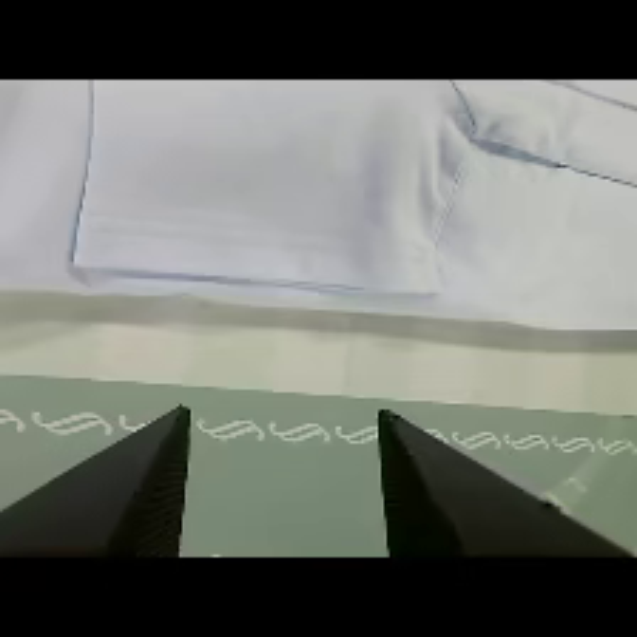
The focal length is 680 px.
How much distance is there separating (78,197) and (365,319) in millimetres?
145

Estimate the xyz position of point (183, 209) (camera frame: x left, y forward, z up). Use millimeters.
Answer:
(50, 303, 54)

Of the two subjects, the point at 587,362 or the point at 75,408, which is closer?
the point at 75,408

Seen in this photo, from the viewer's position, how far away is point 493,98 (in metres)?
0.37

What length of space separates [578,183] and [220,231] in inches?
8.58

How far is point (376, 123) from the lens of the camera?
0.34 metres

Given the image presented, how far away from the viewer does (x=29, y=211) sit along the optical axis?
0.28 m

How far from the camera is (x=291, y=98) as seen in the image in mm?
323

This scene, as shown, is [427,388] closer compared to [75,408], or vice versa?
[75,408]

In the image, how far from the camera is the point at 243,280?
0.31 metres

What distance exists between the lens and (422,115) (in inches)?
13.85

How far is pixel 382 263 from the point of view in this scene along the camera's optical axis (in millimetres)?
343

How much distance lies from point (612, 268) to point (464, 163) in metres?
0.12

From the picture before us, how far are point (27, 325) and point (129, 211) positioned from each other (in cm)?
6.4

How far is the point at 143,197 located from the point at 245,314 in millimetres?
69

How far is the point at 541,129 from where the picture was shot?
382 mm

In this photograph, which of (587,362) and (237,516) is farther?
(587,362)

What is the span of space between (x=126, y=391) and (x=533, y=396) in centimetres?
22.4

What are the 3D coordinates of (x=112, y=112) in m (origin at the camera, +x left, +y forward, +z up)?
(0.078, 0.291, 0.093)

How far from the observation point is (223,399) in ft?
1.02

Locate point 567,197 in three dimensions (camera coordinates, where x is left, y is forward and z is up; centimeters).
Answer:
(-15.5, 39.0, 7.6)
